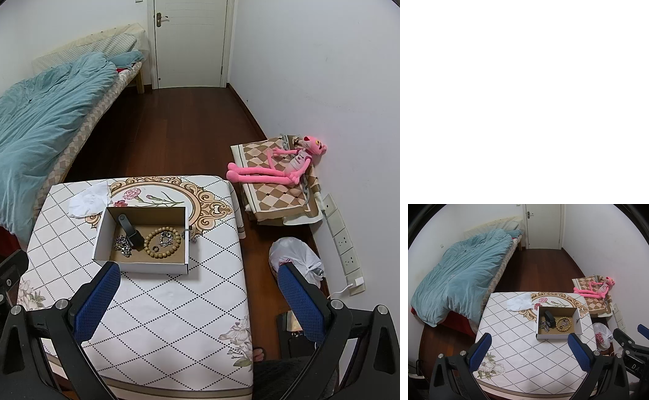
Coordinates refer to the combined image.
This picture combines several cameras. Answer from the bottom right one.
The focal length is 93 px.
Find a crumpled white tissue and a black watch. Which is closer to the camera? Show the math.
Crumpled white tissue: at (520, 303), depth ≈ 46.5 cm
Black watch: at (549, 319), depth ≈ 36.6 cm
Comparison: 36.6 < 46.5
Closer: black watch
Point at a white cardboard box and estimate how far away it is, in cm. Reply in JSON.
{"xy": [552, 337], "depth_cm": 32.7}
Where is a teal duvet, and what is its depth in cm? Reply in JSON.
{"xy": [460, 279], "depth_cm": 38.8}
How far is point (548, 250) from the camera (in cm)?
194.5
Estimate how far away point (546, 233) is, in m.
1.67
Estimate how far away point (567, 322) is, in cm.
39.8
